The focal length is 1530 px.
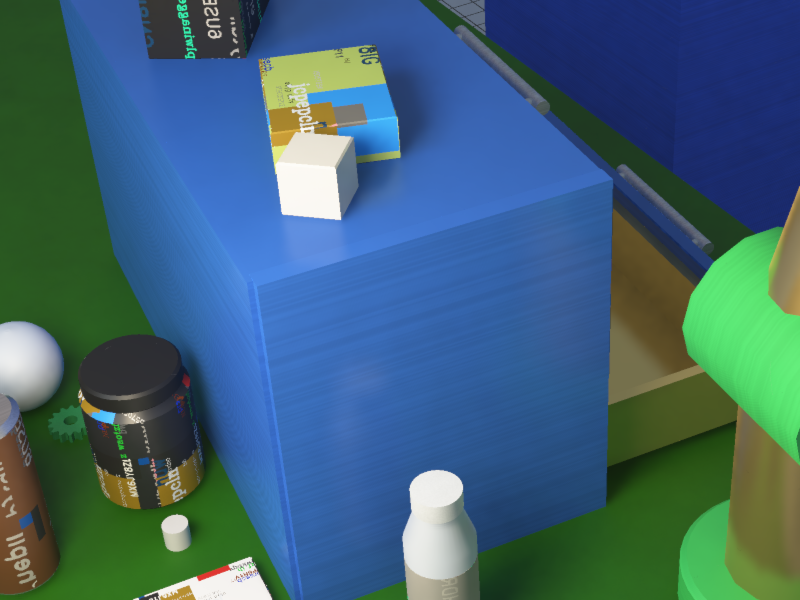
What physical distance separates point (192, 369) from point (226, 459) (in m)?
0.071

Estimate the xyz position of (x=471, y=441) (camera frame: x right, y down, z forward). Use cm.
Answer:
(4.3, 8.6, 93.1)

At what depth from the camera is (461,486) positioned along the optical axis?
2.820ft

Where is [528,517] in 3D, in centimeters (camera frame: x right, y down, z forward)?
(8.3, 14.1, 99.0)

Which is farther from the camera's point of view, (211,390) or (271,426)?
(211,390)

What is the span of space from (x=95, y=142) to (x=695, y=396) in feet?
1.658

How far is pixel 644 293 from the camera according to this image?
117.1cm

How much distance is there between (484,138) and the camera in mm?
910

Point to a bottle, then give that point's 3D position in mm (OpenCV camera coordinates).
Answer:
(440, 541), at (23, 136, 861)

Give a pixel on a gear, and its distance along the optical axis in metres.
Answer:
(63, 426), 1.106 metres

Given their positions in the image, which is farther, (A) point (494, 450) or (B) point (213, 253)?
(A) point (494, 450)

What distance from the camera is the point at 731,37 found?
219.3 cm

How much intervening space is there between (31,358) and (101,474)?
0.117 m

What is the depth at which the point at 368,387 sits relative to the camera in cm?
87.3

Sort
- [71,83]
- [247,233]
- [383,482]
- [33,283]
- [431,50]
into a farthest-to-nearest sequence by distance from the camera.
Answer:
1. [71,83]
2. [33,283]
3. [431,50]
4. [383,482]
5. [247,233]

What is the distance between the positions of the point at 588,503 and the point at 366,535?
161mm

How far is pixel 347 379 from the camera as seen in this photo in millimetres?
863

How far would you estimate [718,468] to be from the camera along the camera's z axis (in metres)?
1.038

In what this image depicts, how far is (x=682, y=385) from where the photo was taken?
1014 mm
